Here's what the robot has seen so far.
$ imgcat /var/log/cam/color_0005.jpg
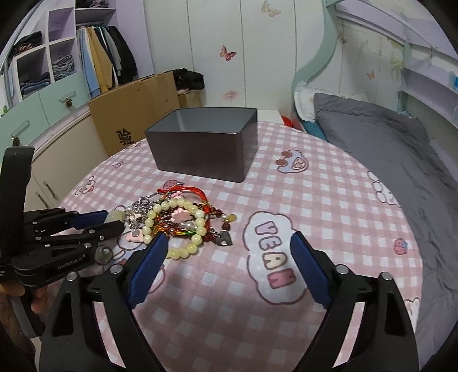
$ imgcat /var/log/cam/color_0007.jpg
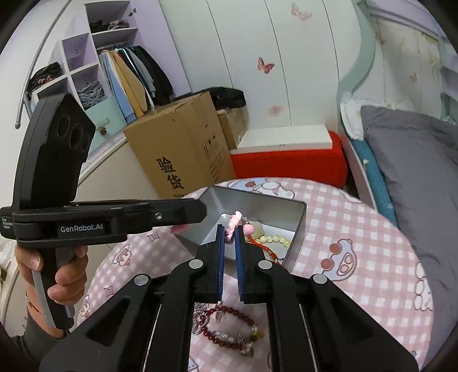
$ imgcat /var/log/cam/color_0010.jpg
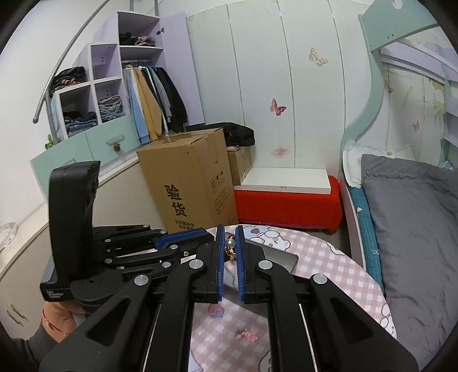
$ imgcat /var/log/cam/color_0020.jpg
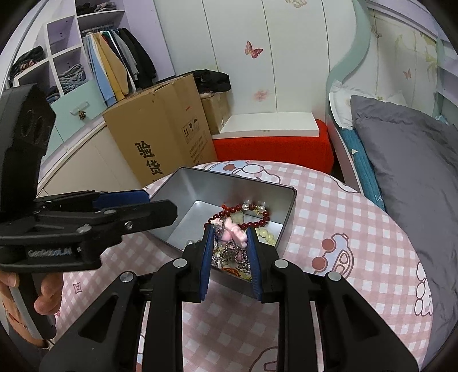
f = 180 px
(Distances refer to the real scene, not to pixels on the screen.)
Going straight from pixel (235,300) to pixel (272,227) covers 9.2 centimetres.
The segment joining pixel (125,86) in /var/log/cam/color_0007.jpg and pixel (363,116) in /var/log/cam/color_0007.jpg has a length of 147.4 centimetres.
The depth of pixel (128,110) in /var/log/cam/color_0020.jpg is 65.3 centimetres.
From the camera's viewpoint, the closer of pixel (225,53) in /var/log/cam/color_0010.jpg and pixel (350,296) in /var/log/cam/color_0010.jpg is pixel (350,296) in /var/log/cam/color_0010.jpg.
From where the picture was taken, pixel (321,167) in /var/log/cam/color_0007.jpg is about 99.7 centimetres away.
